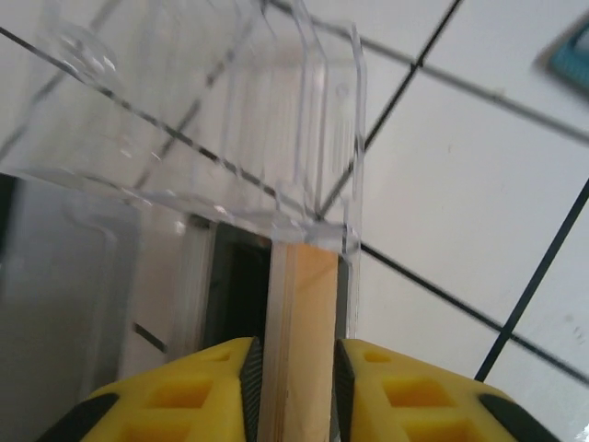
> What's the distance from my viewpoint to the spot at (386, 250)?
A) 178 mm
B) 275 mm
A) 178 mm
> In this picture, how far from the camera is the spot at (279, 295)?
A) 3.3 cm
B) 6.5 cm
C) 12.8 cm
C) 12.8 cm
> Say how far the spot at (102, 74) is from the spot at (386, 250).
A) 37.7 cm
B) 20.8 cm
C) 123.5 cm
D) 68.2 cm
B) 20.8 cm
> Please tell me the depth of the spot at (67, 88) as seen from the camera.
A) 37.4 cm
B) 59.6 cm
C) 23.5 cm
C) 23.5 cm
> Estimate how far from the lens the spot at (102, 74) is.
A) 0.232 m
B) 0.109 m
A) 0.232 m
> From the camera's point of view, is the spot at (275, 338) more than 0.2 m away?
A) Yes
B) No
B) No
